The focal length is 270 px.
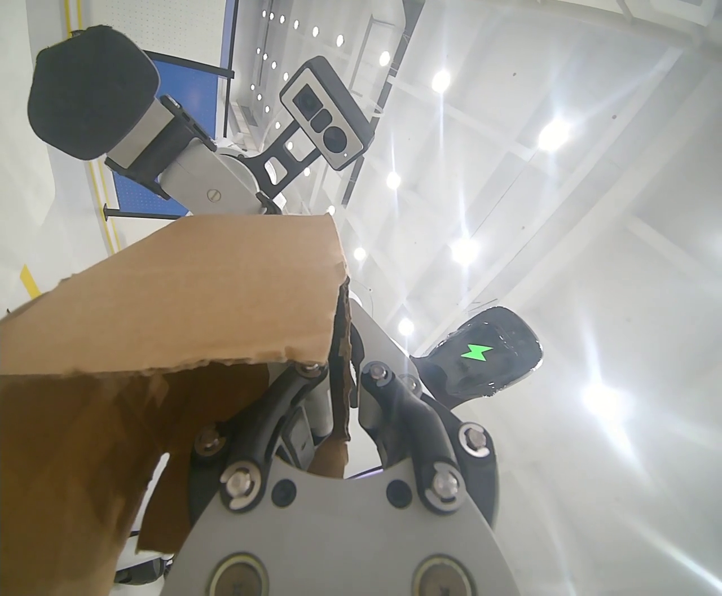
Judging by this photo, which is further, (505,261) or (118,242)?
(505,261)

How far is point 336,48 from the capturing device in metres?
4.86

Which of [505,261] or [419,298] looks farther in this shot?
[419,298]

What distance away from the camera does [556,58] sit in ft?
9.20

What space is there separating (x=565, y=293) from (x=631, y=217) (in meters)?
0.96

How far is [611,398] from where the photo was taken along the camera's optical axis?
8.647 feet

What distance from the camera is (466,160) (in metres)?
3.90

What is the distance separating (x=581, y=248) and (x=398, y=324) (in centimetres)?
294.5

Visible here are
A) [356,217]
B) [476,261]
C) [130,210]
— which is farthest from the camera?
[356,217]

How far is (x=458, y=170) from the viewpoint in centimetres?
402.1

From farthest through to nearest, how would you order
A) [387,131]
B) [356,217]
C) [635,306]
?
[356,217], [387,131], [635,306]

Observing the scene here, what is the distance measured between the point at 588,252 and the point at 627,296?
596 millimetres

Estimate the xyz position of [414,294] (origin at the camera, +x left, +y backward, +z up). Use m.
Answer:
(-1.249, -4.893, 0.152)

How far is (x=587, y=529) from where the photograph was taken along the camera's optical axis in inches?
109.19

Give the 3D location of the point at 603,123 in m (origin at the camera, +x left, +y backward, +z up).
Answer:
(-2.758, -2.617, 1.913)

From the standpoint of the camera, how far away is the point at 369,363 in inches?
3.71

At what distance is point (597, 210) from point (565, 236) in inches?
15.26

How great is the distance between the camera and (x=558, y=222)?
122.95 inches

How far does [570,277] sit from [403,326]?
265.4 centimetres

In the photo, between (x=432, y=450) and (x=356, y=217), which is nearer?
(x=432, y=450)

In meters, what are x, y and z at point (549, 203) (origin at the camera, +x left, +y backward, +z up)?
(-2.487, -3.166, 1.214)

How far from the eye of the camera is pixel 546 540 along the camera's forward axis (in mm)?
3102

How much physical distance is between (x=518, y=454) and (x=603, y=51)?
473.1 centimetres
